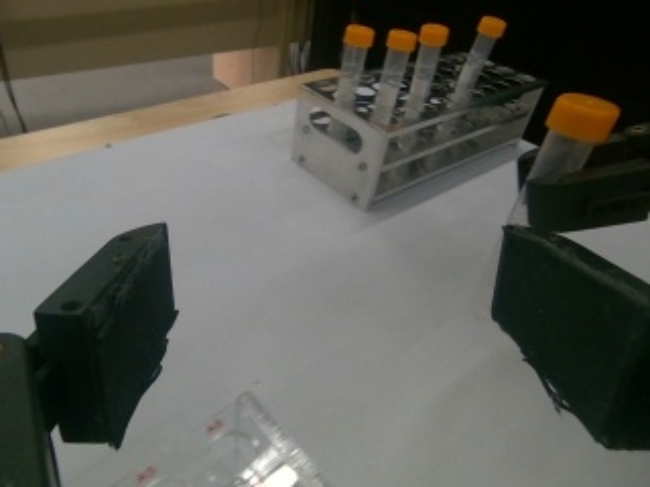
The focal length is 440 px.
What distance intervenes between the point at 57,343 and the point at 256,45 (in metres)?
1.811

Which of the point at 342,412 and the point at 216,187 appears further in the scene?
the point at 216,187

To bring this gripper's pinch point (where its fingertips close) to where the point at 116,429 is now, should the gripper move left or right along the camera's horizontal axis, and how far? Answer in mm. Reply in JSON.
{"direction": "left", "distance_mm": 33}

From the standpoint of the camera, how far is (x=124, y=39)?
4.568 feet

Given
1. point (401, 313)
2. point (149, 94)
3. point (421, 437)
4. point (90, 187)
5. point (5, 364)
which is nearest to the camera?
point (5, 364)

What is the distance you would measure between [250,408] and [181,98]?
2164mm

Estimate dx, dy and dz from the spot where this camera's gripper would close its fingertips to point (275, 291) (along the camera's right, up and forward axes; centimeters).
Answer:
(-3.4, -3.0, 18.1)

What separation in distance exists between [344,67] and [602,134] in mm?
228

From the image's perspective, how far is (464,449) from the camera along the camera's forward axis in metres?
0.230

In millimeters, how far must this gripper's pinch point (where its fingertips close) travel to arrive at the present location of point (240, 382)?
154

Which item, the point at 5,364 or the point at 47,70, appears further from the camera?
the point at 47,70

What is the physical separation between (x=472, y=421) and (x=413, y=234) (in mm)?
155

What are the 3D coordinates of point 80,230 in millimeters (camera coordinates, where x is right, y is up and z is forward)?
(-179, 10, 308)

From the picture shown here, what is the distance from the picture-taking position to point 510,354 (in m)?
0.282

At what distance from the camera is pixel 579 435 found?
24.7cm

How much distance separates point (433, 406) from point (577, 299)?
0.184m

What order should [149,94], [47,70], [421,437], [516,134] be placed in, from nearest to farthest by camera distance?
1. [421,437]
2. [516,134]
3. [47,70]
4. [149,94]

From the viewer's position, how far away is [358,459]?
0.713 feet

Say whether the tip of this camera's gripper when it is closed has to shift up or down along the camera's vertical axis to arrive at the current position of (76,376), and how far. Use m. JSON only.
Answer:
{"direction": "down", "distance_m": 0.018}

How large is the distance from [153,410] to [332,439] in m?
0.092

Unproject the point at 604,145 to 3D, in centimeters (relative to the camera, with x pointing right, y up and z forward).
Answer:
(11.9, 4.2, 19.9)

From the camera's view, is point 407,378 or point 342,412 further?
point 407,378

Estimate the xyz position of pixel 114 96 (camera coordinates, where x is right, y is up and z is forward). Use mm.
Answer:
(-991, 694, 1993)

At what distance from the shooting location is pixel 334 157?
0.376 meters

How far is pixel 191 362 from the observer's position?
24.2cm

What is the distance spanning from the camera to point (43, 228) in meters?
0.303

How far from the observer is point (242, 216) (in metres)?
0.347
